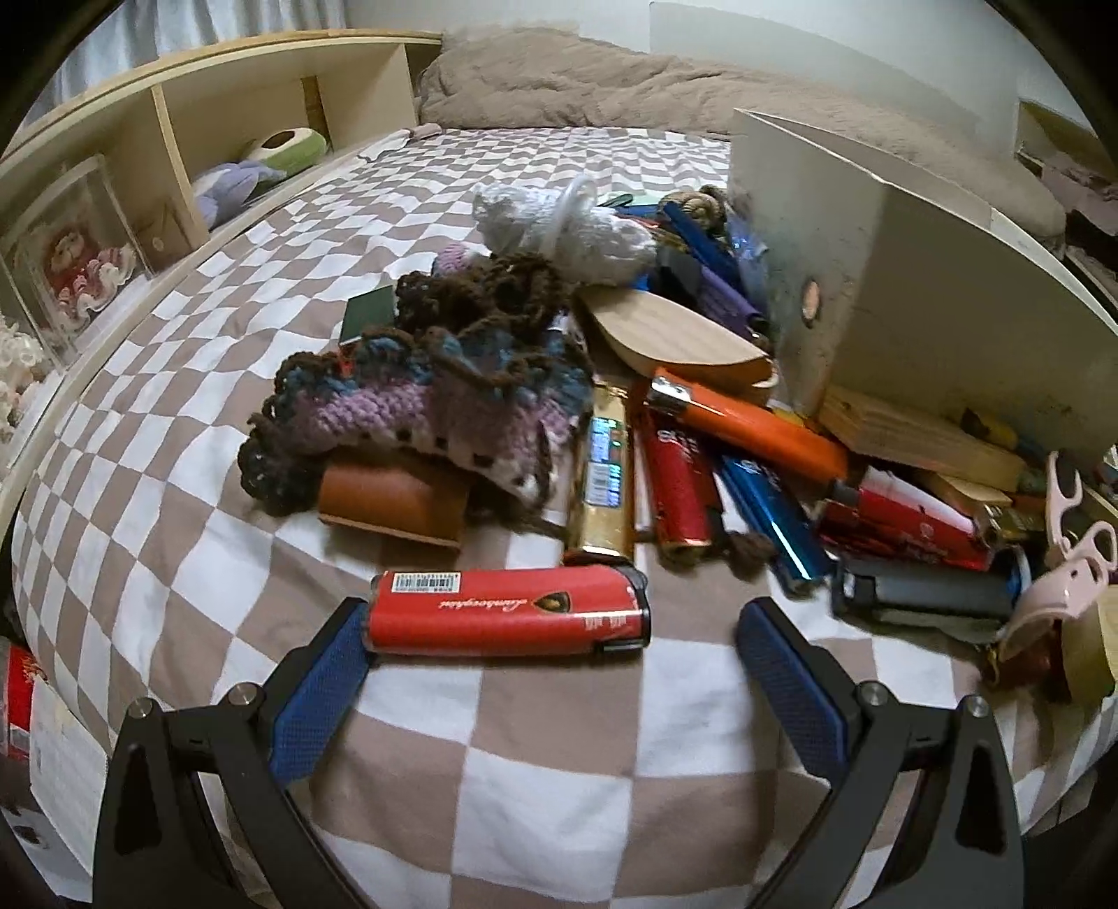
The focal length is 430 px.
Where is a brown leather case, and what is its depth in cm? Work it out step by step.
Location: (392, 499)
Endpoints: (387, 535), (404, 454)
Span in the image = sqrt((404 - 387)^2 + (535 - 454)^2) = 83 px
Real span: about 2.4 cm
Distance from the camera = focal length * real span / span in the image = 430 * 2.4 / 83 = 12.4 cm
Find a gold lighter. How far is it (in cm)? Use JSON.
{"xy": [601, 475], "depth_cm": 12.8}
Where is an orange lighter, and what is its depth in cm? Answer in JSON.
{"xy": [752, 426], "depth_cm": 13.8}
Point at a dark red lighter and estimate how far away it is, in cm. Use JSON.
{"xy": [675, 482], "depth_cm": 13.2}
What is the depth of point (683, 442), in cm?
14.3
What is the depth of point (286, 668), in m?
0.074
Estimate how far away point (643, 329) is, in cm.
16.3
